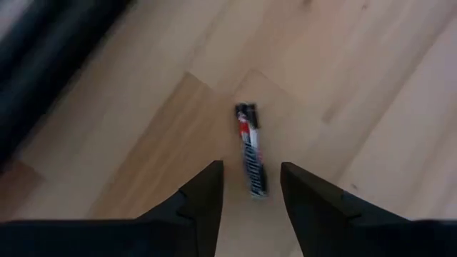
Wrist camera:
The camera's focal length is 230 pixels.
> Work out how much the end effector should move sideways and vertically to point at the dark battery located at 249,149.
left: 0.001 meters, up: 0.012 meters
